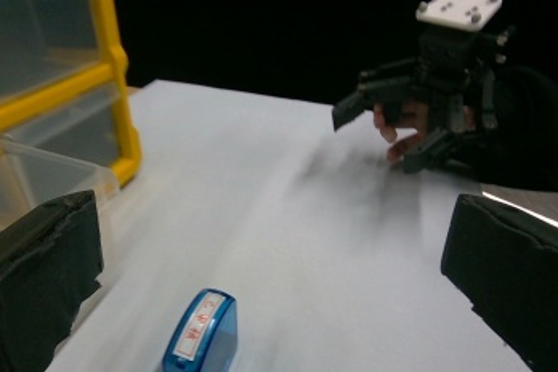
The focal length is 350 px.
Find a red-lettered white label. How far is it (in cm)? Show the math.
Pixel: (194, 329)
Edge pixels: (181, 357), (213, 294)
Apparent span = √((213 - 181)² + (357 - 294)²) = 71 px
Real span ≈ 3.5 cm
Depth = focal length · real span / apparent span = 350 · 3.5 / 71 = 17.3 cm
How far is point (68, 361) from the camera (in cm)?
21.1
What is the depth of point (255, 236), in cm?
30.5
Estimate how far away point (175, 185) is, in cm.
36.4
